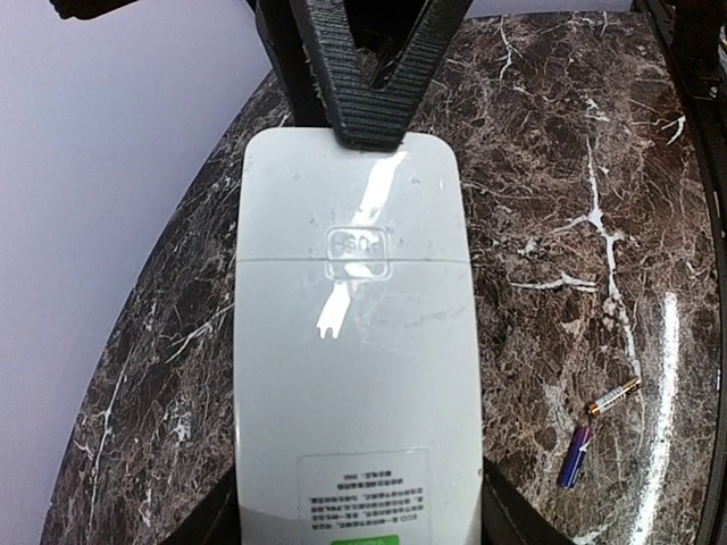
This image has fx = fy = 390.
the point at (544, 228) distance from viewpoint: 31 cm
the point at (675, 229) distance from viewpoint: 25 cm
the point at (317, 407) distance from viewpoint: 8 cm
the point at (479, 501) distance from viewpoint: 7 cm
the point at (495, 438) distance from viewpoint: 24 cm
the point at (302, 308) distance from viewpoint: 8 cm
